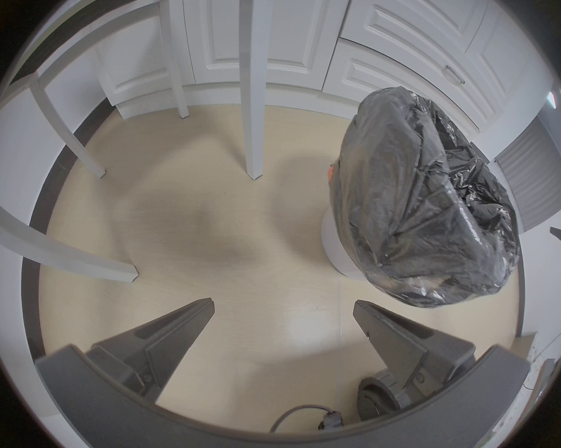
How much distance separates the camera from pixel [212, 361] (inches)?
From the lens, pixel [212, 361] is about 7.6 inches away.
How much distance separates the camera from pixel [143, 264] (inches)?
From the lens, pixel [143, 264] is about 9.2 inches away.
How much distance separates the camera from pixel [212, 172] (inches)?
From the lens, pixel [212, 172] is about 12.7 inches away.
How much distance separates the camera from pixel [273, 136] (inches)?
From the lens, pixel [273, 136] is about 15.2 inches away.
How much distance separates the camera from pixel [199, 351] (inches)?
From the lens, pixel [199, 351] is about 7.7 inches away.
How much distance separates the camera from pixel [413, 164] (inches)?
From the lens, pixel [413, 164] is about 2.6 inches away.
